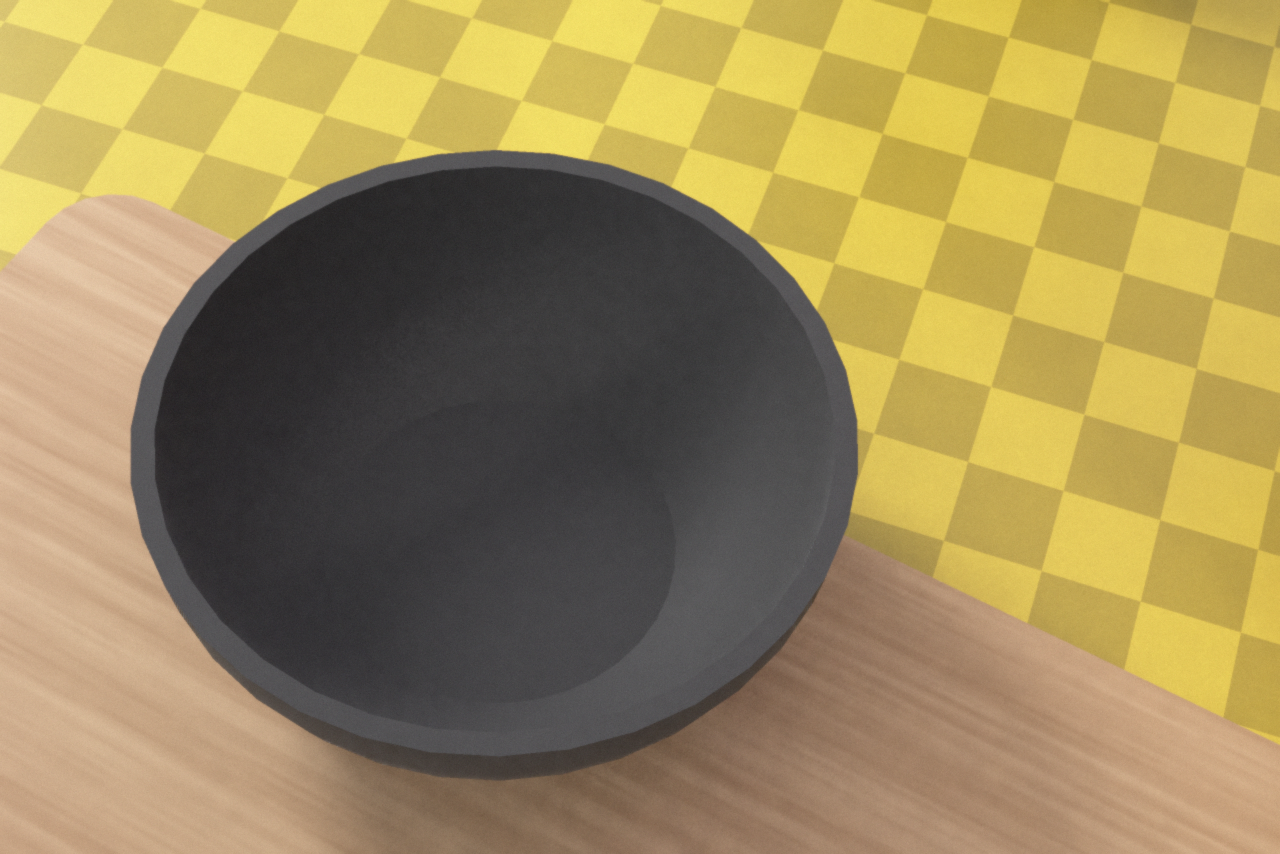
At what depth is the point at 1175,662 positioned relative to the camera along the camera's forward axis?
0.972ft

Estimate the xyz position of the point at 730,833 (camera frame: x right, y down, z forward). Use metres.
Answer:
(0.012, 0.053, 0.279)

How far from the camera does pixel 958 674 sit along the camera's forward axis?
0.293 metres

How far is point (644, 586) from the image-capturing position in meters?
0.294

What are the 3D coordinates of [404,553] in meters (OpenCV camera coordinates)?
(-0.032, 0.017, 0.296)

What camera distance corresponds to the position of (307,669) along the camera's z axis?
0.277 metres

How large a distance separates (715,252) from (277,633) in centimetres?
7.8

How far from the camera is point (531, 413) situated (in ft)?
1.015

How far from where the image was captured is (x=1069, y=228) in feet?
1.112

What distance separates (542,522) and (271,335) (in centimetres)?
4.5

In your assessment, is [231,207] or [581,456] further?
[231,207]

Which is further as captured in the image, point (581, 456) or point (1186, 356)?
point (1186, 356)

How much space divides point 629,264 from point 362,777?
8.0 centimetres

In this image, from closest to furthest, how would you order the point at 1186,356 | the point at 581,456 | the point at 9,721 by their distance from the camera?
the point at 9,721 → the point at 581,456 → the point at 1186,356

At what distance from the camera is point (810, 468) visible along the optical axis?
28.3 cm

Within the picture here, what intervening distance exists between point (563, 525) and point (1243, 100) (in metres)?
0.142

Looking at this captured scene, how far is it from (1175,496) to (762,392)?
0.065 metres

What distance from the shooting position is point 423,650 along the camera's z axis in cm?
28.7

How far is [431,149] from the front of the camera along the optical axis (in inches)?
13.49

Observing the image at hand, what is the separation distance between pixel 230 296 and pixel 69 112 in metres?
0.076

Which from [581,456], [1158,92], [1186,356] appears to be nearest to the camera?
[581,456]

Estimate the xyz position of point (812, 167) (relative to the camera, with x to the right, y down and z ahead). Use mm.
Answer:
(28, -41, 344)

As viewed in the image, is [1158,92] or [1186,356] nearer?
[1186,356]
